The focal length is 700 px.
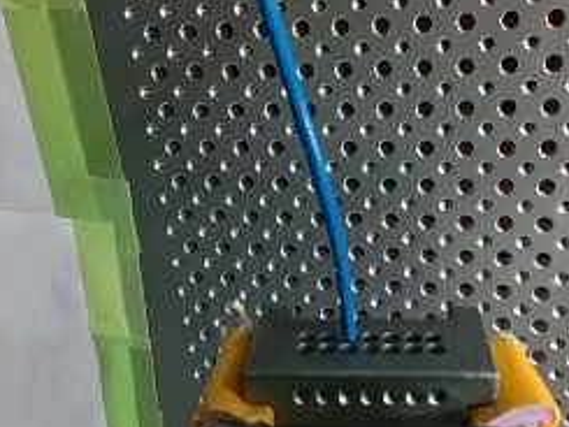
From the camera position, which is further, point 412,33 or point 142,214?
point 142,214

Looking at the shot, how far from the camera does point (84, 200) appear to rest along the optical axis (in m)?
0.431

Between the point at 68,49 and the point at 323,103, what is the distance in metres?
0.143

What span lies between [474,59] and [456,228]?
8.8 cm

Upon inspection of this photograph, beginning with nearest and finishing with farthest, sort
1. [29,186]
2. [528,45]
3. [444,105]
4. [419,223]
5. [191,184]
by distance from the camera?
1. [528,45]
2. [444,105]
3. [419,223]
4. [191,184]
5. [29,186]

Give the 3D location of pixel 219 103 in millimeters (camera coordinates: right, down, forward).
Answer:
(-34, -58, 380)

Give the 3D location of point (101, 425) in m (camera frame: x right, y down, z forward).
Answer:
(-0.129, 0.150, 0.503)

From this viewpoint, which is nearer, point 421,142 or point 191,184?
point 421,142

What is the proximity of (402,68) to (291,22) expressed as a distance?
5.9 centimetres

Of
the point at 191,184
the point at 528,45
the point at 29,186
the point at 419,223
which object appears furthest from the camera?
the point at 29,186

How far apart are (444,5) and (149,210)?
7.95 inches

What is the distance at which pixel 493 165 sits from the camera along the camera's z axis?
0.345 m

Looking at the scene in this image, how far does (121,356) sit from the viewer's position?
47.0 cm

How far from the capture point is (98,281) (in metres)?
0.452

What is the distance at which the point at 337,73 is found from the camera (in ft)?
1.166

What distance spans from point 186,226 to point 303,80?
11.4 cm

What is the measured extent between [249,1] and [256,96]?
4.7 centimetres

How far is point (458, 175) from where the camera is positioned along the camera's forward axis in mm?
353

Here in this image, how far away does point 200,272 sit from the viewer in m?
0.424

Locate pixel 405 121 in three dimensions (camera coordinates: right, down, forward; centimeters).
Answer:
(6.1, -4.6, 35.1)

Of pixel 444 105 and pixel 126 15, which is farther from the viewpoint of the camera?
pixel 126 15

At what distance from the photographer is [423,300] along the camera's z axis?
0.385 metres

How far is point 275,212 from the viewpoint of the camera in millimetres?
393
